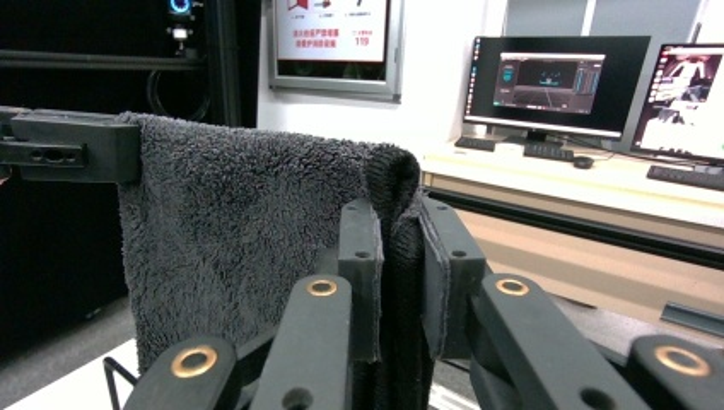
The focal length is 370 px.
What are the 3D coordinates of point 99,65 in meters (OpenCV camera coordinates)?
(-0.790, -0.420, 1.113)

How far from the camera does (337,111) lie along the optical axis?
1.52m

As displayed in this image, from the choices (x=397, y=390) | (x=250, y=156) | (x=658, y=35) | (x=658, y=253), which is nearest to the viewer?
(x=397, y=390)

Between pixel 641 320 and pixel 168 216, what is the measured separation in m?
1.43

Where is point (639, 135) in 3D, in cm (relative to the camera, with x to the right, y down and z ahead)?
(98.6, -24.4, 130.5)

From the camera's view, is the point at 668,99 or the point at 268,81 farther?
the point at 268,81

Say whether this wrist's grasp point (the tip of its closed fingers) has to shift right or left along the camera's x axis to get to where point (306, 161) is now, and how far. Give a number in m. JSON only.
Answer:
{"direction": "left", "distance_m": 0.025}

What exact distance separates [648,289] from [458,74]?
1.03 metres

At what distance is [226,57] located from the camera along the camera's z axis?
1345 mm

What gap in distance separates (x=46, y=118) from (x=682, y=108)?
1618mm

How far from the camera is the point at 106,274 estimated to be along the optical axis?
1.45m

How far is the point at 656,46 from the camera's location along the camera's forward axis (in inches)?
49.16

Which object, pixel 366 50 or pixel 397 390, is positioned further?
pixel 366 50

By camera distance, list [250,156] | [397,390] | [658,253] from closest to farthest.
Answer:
[397,390]
[250,156]
[658,253]

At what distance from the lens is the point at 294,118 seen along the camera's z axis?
1.64 metres

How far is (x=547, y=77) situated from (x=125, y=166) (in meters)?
1.61

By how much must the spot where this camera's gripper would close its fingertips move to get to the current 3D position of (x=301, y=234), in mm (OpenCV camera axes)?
(-27, 3, 0)

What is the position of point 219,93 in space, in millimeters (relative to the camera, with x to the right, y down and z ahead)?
(-533, -419, 1391)

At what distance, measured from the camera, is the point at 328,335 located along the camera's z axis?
0.06 meters

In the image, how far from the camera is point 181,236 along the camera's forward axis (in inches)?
5.96

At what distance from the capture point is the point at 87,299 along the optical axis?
55.96 inches

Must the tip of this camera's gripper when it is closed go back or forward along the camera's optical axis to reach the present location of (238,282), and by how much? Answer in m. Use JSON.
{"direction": "forward", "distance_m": 0.022}

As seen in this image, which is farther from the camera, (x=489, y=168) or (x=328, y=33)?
(x=328, y=33)

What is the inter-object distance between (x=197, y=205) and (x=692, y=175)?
1.49 meters

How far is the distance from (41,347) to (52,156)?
174.5 cm

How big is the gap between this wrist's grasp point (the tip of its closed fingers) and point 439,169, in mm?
1253

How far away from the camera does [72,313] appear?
1.39 m
